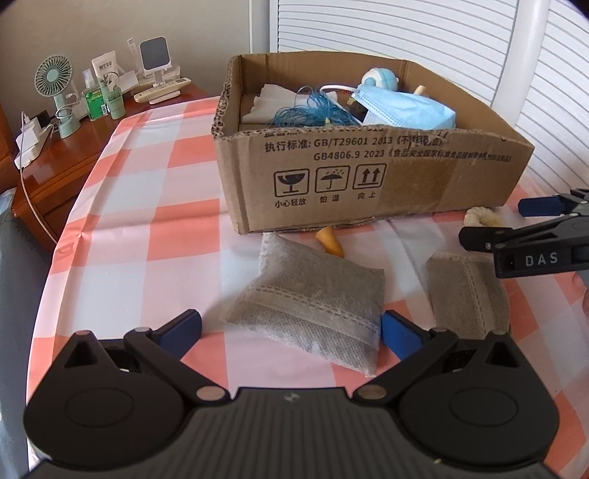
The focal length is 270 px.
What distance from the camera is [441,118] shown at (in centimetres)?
18.6

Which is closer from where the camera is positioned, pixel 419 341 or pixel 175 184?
pixel 419 341

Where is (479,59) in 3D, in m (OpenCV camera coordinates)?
(0.330, -0.328, 0.307)

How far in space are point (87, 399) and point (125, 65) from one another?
0.880 m

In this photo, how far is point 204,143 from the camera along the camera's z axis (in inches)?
10.62

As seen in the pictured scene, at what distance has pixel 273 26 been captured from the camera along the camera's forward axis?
27.27 inches

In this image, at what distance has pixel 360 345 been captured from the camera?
132 millimetres

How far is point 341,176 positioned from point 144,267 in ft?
0.470

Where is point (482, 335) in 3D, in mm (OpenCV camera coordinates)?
(109, 50, 122)

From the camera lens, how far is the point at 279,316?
0.465ft

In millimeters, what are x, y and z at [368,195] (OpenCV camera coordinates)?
(51, -34, 173)

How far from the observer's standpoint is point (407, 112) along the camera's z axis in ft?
0.674

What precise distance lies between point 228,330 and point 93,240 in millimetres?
140

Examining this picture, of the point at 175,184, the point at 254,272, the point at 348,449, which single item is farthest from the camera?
the point at 175,184

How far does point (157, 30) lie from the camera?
548mm

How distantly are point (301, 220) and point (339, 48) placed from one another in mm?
630

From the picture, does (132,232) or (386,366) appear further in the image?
(132,232)

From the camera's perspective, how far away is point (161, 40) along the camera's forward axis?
43.6cm

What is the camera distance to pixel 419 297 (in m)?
0.159

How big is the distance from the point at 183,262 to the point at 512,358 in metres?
0.187

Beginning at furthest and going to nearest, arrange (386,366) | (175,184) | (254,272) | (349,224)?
(175,184) > (349,224) > (254,272) > (386,366)

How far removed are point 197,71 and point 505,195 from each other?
2.991ft

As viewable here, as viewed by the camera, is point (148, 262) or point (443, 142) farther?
point (148, 262)
